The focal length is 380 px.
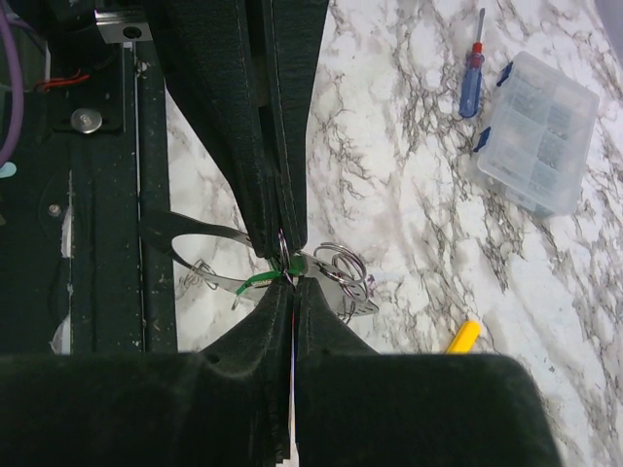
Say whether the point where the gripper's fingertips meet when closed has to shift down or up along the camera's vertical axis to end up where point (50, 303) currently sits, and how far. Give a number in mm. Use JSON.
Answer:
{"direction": "down", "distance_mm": 43}

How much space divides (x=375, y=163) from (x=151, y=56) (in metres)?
0.29

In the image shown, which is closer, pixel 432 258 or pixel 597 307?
pixel 432 258

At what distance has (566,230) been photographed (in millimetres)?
507

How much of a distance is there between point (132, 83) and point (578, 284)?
0.60 metres

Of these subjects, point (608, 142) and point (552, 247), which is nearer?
point (552, 247)

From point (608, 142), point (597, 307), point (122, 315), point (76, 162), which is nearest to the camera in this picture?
point (122, 315)

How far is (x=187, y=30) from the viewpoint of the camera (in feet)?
0.29

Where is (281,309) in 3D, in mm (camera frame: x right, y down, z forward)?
(-9, 20, 105)

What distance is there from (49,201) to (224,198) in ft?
0.56

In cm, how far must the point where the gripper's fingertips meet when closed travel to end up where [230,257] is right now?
26.6

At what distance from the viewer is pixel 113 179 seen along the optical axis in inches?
15.62

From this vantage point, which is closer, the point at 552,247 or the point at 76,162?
the point at 76,162

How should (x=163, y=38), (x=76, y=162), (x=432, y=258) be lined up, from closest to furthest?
(x=163, y=38) → (x=76, y=162) → (x=432, y=258)

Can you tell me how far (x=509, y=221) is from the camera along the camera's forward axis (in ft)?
1.61

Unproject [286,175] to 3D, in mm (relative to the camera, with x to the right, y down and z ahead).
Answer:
(-8, -18, 115)

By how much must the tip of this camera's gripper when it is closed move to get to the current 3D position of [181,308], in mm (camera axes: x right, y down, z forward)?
(-126, 53, 229)

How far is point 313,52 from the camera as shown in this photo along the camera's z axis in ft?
0.33

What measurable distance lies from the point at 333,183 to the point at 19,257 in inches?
12.83

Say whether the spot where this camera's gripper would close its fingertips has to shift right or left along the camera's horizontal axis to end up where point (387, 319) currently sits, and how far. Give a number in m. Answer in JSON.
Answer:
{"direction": "right", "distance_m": 0.087}

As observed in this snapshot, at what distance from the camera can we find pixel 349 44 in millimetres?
510

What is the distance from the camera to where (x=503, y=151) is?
1.531 ft

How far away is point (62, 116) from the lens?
39.7 cm

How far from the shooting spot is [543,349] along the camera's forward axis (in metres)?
0.45

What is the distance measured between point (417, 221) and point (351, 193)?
0.09m

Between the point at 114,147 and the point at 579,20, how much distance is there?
29.14 inches

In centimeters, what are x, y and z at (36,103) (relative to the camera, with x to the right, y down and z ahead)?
(-29.3, -14.0, 39.7)
